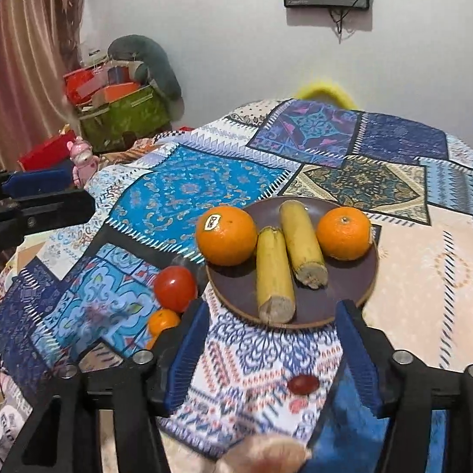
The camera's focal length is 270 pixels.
If the wrist rolled 180 degrees so the camera is upside down, would the small orange at pixel (344, 236) show up to the right or left of the red tomato at pixel (174, 285)?
Answer:
Left
Which side of the red tomato at pixel (174, 285), right or left, should a spoon go if it must sit between the red tomato at pixel (174, 285) and the small orange at pixel (344, 236) in the picture?
Answer:
Right
